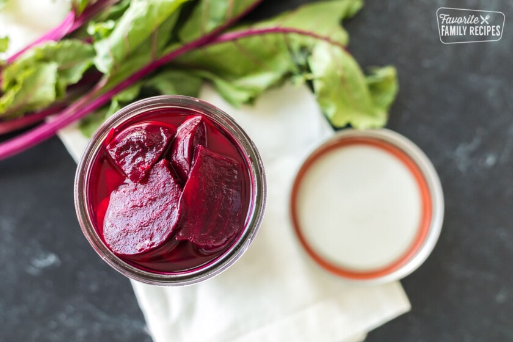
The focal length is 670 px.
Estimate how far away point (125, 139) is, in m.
0.294
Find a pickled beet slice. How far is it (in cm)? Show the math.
Pixel: (211, 201)
Endpoints: (206, 247), (215, 153)
Span in pixels = sqrt((215 - 206)**2 + (247 - 153)**2) = 94 px
Real span ~ 4.1 cm
Depth = focal length * real span / span in pixels = 670 * 4.1 / 94 = 29.2 cm
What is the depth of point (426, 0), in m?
0.402
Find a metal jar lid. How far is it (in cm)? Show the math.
Pixel: (367, 206)
Endpoints: (322, 143), (414, 269)
Span in pixels = sqrt((414 - 322)**2 + (269 - 143)**2) = 156 px
Real span ~ 8.9 cm
Depth = focal length * real span / span in pixels = 670 * 8.9 / 156 = 38.2 cm
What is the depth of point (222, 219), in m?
0.291
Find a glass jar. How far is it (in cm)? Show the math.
Pixel: (171, 117)
Endpoints: (78, 170), (263, 207)
Span in pixels = sqrt((263 - 78)**2 + (207 - 170)**2) = 189 px
Real span ~ 8.5 cm
Depth = focal length * real span / span in pixels = 670 * 8.5 / 189 = 30.1 cm
